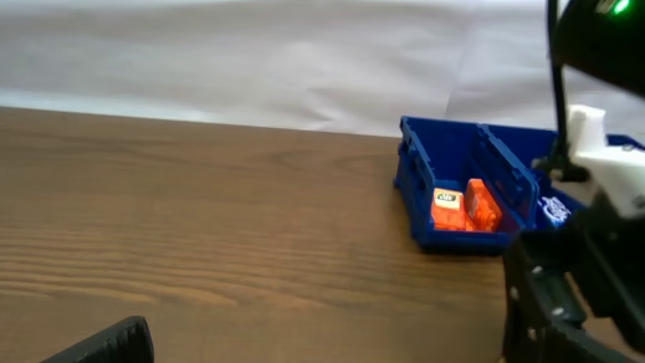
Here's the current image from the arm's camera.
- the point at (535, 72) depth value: 0.562 m
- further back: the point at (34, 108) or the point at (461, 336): The point at (34, 108)
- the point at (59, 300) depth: 0.303 m
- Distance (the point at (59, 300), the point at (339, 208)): 0.262 m
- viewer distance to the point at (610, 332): 0.312 m
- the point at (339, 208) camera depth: 0.439 m
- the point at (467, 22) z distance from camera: 0.528 m
